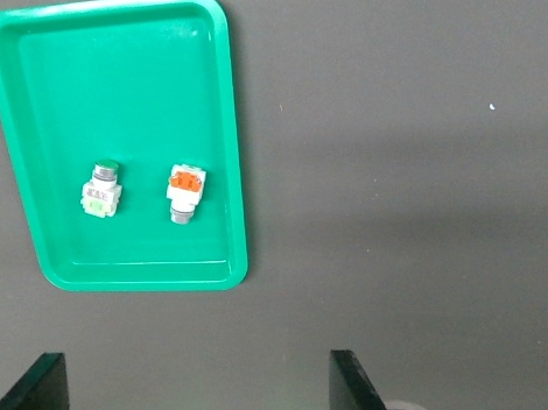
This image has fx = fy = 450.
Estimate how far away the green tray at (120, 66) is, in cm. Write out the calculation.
Physical span ~ 33.2 cm
Edges: (101, 0), (133, 290)
Apparent span = sqrt((133 - 101)**2 + (290 - 0)**2) = 292 px
Distance = focal length * physical span / apparent span = 450 * 33.2 / 292 = 51.2 cm
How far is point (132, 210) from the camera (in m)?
0.56
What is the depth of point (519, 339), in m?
0.55
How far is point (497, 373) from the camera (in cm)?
57.4
